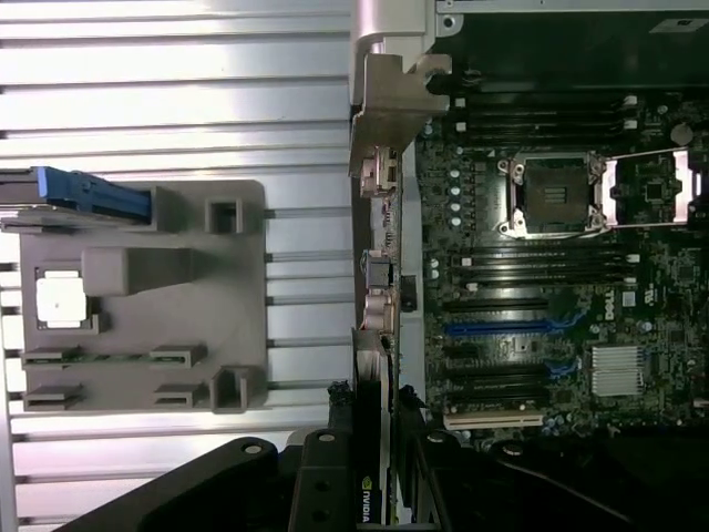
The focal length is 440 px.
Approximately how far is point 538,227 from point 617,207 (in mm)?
69

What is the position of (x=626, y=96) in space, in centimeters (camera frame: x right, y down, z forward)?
(23.6, -15.1, 37.3)

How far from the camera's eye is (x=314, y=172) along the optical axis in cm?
40.0

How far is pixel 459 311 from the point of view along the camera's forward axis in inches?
15.22

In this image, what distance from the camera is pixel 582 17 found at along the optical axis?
9.45 inches

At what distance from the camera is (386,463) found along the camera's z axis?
0.444ft

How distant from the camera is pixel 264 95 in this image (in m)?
0.396

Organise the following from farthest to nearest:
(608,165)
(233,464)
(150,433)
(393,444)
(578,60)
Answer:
1. (150,433)
2. (608,165)
3. (578,60)
4. (393,444)
5. (233,464)

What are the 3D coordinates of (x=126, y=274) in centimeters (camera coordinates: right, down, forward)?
(-13.4, 0.2, 25.7)

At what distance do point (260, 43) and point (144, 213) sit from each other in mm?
185

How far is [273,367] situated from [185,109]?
0.250 m

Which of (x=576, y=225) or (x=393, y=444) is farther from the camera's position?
(x=576, y=225)

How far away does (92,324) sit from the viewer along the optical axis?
381 millimetres

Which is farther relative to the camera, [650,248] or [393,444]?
[650,248]

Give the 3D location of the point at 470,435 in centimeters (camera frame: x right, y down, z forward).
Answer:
(10.5, 14.7, 39.0)

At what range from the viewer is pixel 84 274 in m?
0.254

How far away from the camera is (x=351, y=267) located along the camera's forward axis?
1.325 feet

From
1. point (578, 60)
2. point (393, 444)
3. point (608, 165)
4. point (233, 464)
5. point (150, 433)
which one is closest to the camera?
point (233, 464)

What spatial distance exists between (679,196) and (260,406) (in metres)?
0.397

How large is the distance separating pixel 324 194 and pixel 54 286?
0.816 ft

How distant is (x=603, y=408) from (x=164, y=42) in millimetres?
521

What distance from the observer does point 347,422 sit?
0.404ft

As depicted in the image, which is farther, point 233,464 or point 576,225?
point 576,225
